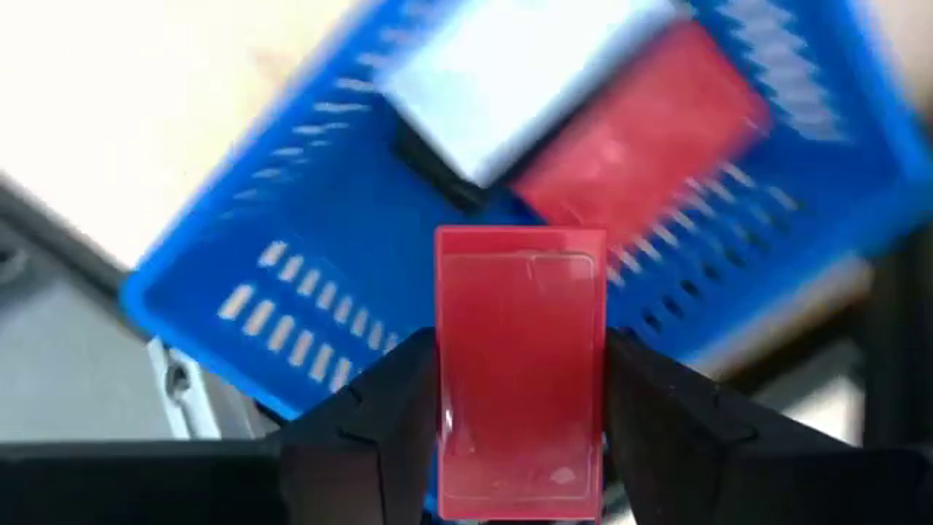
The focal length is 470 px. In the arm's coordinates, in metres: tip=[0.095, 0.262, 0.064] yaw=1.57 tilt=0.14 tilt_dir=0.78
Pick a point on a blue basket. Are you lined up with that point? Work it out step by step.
Blue basket: at (293, 293)
Going straight down, the gripper lands at: (514, 346)
Gap right in the image: about -0.062 m
Gap up in the image: about -0.009 m (measured in the arm's xy plane; from this camera angle, the point appears above the landing spot)
Image right, in the arm's axes = (cos(yaw), sin(yaw)) = (cos(1.57), sin(1.57)) = (0.001, 1.000)
Image up, in the arm's axes = (-sin(yaw), cos(yaw)) = (-1.000, 0.001)
Move = gap right * image right + gap up * image up = -0.062 * (0.001, 1.000) + (-0.009) * (-1.000, 0.001) = (0.009, -0.062) m
Goal = tip + move = (0.095, 0.262) + (0.009, -0.062) = (0.104, 0.200) m
Distance to move = sqrt(0.009^2 + (-0.062)^2) = 0.063 m
Lined up (within 0.02 m)? 0.063 >= 0.02, so no
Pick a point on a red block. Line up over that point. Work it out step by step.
Red block: at (521, 366)
Going straight down, the gripper lands at: (514, 346)
Gap right in the image: about -0.001 m
Gap up in the image: about 0.002 m
Image right, in the arm's axes = (cos(yaw), sin(yaw)) = (cos(1.57), sin(1.57)) = (0.001, 1.000)
Image up, in the arm's axes = (-sin(yaw), cos(yaw)) = (-1.000, 0.001)
Move = gap right * image right + gap up * image up = -0.001 * (0.001, 1.000) + 0.002 * (-1.000, 0.001) = (-0.002, -0.001) m
Goal = tip + move = (0.095, 0.262) + (-0.002, -0.001) = (0.093, 0.261) m
Distance to move = sqrt((-0.002)^2 + (-0.001)^2) = 0.002 m
Lined up before the move (within 0.02 m)? 0.002 < 0.02, so yes
